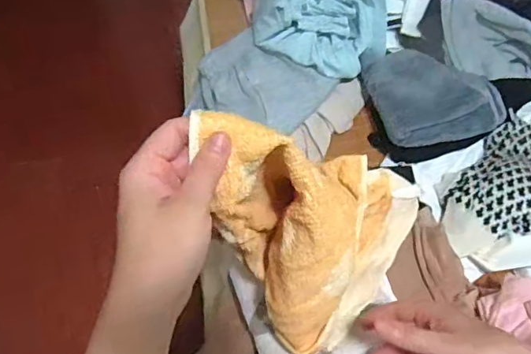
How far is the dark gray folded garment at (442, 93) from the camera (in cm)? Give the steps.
Opposite edges: (368, 97), (501, 97)
Real size ≈ 20.5 cm
Size in pixels = 501 - 368 = 133 px
Focal length ≈ 480 px
Distance from the camera = focal length · real size / size in pixels = 480 · 20.5 / 133 = 74.0 cm
